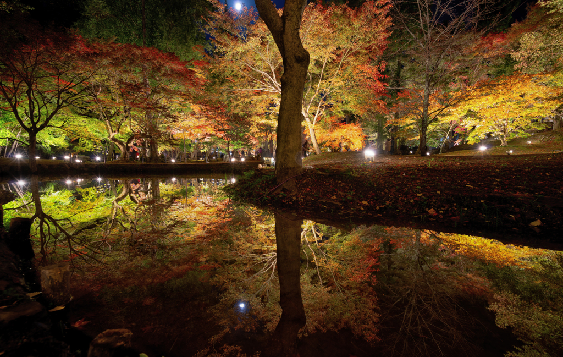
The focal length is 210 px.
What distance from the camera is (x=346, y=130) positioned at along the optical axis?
1797cm

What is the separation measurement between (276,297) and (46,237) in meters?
4.21

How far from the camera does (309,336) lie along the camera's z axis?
1.83m

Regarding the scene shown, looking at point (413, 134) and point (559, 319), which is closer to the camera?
point (559, 319)

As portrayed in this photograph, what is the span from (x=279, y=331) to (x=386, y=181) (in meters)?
5.18

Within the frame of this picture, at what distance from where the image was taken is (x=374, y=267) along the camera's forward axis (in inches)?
115

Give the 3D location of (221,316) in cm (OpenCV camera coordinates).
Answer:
(-57, 130, 202)

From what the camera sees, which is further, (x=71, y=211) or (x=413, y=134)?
(x=413, y=134)

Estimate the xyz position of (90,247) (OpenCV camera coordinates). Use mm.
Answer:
(-3070, 1107, 3430)

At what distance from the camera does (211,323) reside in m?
1.90

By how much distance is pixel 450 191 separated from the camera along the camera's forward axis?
4.75 m

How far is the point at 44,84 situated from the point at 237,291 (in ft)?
49.9

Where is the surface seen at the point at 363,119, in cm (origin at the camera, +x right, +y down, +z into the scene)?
(883, -638, 2288)

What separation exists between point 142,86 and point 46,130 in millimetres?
8288

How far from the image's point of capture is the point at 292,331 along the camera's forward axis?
190 centimetres

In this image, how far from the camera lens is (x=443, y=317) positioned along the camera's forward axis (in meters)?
2.00

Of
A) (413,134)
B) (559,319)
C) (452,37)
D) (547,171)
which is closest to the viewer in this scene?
(559,319)

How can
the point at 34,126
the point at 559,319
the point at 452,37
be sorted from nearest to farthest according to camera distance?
the point at 559,319 → the point at 34,126 → the point at 452,37

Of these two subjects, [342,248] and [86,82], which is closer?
[342,248]

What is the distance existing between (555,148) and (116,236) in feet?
62.6

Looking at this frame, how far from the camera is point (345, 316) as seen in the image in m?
2.07

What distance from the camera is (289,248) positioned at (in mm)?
3434

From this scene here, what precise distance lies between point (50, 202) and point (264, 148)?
29774 millimetres
